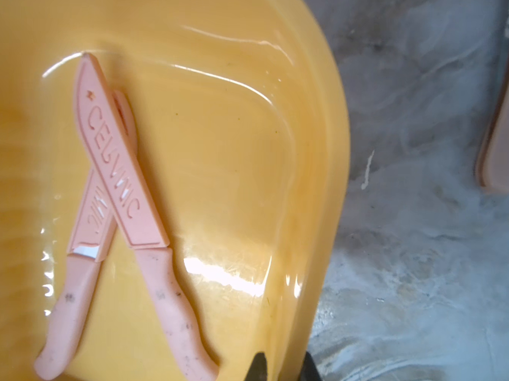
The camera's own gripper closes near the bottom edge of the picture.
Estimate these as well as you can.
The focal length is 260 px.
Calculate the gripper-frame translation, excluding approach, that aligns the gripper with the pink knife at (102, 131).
Left: 0.085 metres, then up: 0.070 metres.
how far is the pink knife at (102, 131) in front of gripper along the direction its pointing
Around 0.060 metres.
